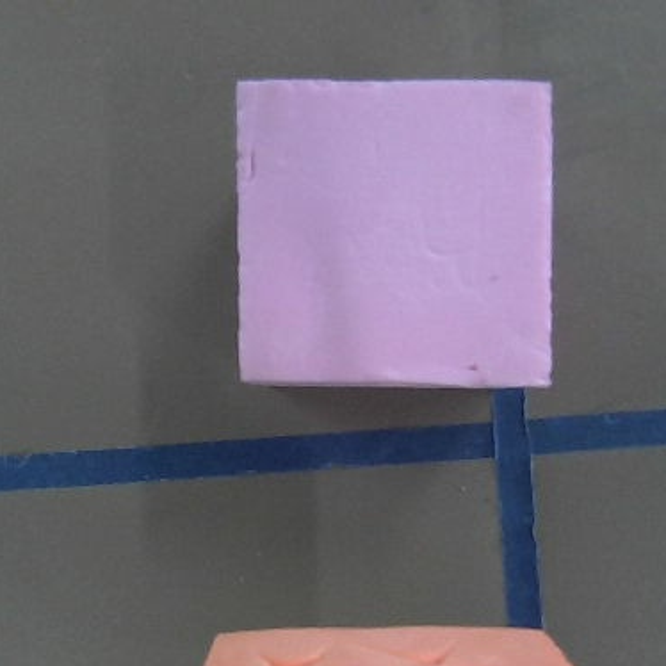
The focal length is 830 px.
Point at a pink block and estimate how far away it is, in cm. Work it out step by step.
Position in the image: (396, 200)
Edges: (239, 234), (549, 234)
Size in the image = 549 - 239 = 310 px
Physical size: about 6.1 cm
Distance from the camera = focal length * physical size / size in the image = 830 * 6.1 / 310 = 16.3 cm
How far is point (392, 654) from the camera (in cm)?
13.8
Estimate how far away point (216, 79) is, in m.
0.221
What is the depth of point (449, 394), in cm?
22.4
